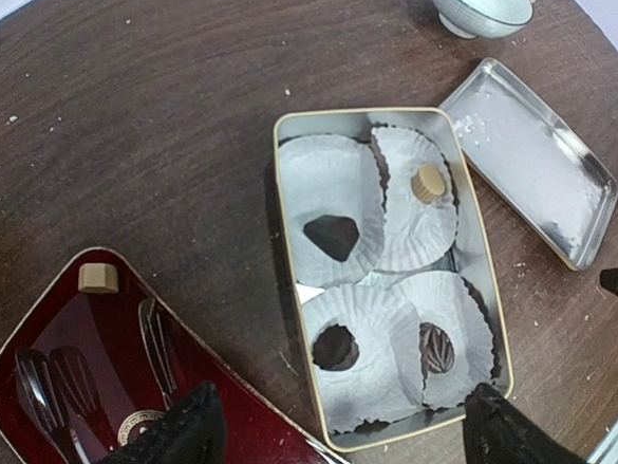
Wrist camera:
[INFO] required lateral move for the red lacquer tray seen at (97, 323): Left.
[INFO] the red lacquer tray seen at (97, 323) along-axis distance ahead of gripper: 7.9cm.
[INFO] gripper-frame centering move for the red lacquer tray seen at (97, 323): Left by 16.0cm; down by 5.2cm.
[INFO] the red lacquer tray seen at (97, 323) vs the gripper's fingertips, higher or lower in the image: Higher.
